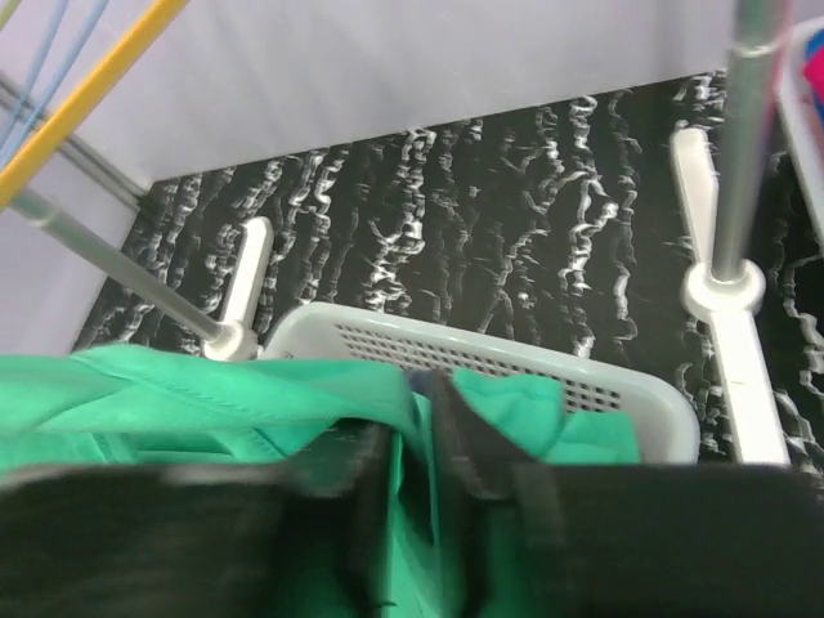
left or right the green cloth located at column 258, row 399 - left
